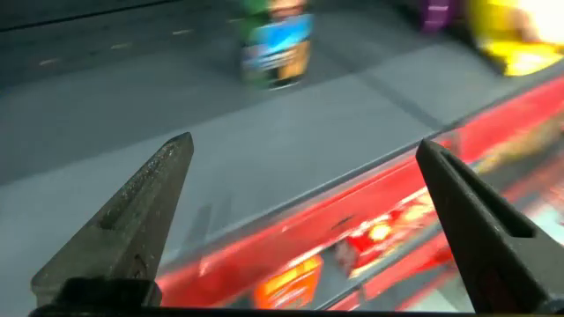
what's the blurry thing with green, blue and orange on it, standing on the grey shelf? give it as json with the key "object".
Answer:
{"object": "a small can or canister with a colourful label"}
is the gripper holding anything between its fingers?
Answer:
no, there's nothing held between the fingers.
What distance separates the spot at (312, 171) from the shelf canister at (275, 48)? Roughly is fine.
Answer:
About 13 centimeters.
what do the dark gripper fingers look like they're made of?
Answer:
they look like they're made of black plastic or rubber.
